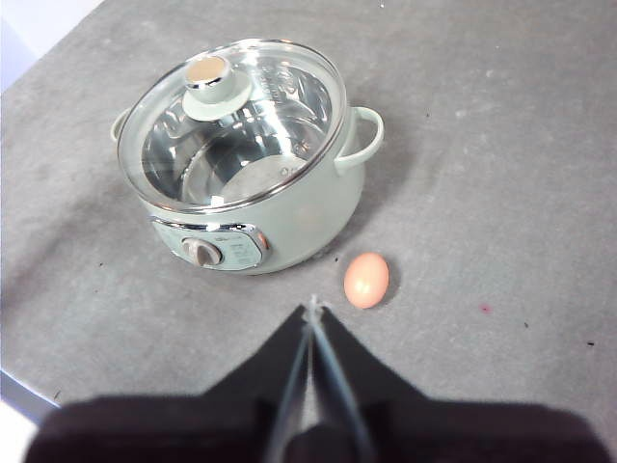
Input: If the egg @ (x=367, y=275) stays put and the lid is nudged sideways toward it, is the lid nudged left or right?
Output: right
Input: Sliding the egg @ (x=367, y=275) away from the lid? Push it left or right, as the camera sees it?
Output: right
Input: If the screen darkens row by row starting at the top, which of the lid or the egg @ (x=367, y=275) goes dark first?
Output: the lid
